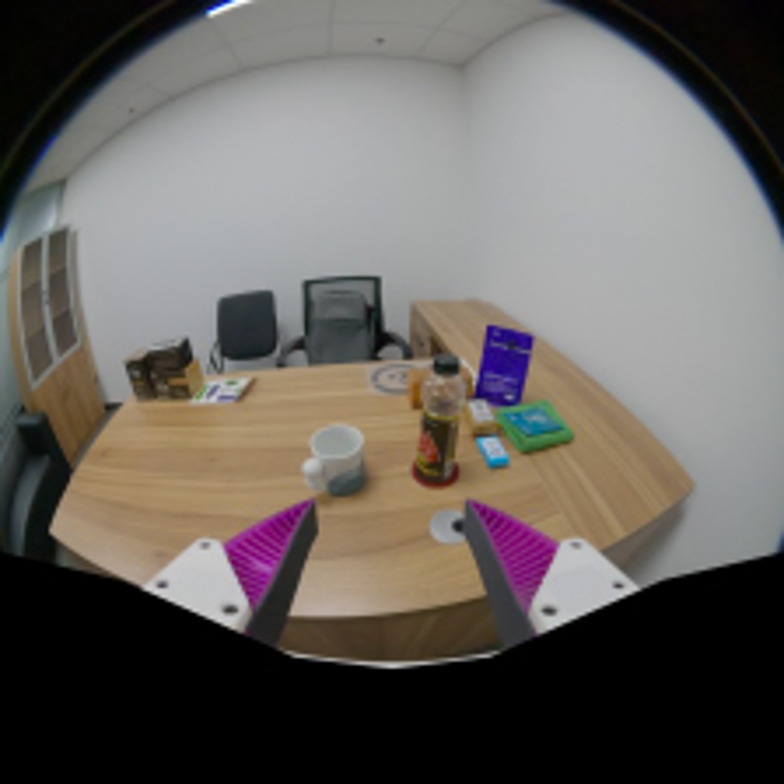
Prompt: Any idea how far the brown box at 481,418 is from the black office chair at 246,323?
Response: roughly 147.8 cm

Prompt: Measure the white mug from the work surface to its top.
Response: Its top is 9.1 cm up.

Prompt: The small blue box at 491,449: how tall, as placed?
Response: It's 2.5 cm tall.

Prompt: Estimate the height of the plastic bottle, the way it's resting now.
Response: Its top is 22.3 cm up.

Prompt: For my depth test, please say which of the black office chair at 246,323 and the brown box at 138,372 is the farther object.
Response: That would be the black office chair.

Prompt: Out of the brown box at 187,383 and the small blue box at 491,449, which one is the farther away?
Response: It's the brown box.

